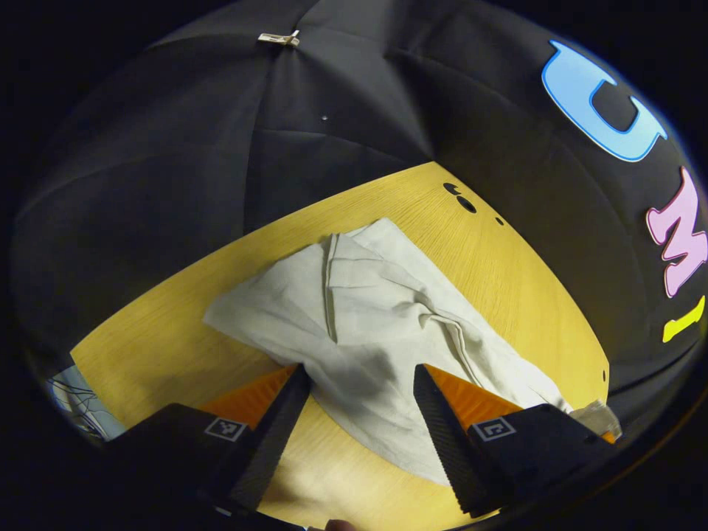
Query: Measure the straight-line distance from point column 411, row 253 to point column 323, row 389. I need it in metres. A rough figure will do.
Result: about 0.17 m
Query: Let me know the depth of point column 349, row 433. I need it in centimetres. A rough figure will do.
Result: about 12 cm
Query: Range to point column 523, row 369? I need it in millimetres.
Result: about 203 mm
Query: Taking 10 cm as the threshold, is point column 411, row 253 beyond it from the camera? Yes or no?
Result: yes
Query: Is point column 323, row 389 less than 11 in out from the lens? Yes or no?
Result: yes
